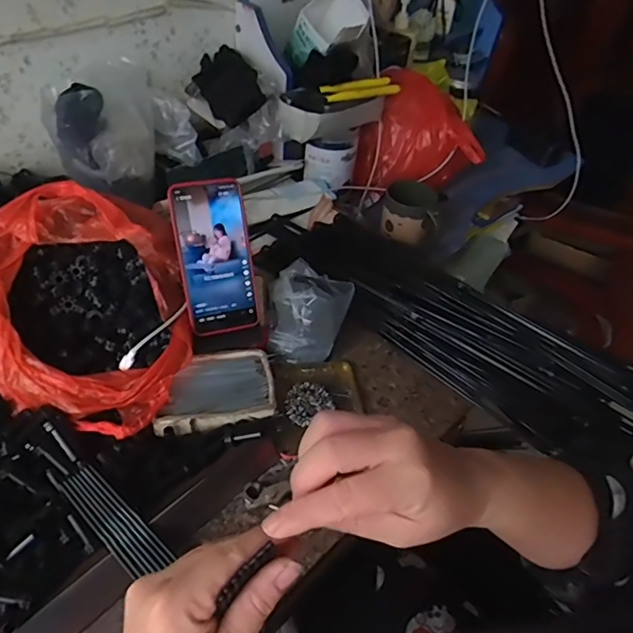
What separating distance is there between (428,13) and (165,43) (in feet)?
2.051

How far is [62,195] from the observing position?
584 mm

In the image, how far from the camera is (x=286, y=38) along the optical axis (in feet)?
3.027

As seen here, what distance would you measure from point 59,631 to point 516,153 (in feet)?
3.946

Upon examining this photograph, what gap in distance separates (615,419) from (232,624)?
497 mm

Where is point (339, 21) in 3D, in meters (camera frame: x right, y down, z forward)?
(0.039, -0.506, 0.889)

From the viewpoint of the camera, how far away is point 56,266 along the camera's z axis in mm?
588

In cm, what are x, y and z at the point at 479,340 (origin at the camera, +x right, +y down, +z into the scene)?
(20.2, 3.0, 63.9)

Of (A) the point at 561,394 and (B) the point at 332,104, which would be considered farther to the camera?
(B) the point at 332,104

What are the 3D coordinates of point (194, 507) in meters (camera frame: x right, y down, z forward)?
(-0.115, 0.180, 0.486)

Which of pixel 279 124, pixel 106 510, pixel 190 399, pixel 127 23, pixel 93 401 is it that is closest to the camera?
pixel 106 510

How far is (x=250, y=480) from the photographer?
51.9cm

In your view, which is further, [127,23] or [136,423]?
[127,23]

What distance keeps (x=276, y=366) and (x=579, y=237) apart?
111.5 centimetres

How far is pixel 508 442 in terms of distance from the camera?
22.94 inches

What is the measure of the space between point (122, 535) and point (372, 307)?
38.5cm

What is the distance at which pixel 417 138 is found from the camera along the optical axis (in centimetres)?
92.7

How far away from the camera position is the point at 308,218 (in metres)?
0.848

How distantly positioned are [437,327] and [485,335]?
59mm

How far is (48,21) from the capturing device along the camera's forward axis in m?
0.668

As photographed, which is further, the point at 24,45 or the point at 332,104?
the point at 332,104

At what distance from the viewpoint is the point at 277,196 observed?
85.2 centimetres

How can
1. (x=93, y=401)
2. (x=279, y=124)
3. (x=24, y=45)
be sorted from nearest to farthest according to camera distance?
(x=93, y=401), (x=24, y=45), (x=279, y=124)
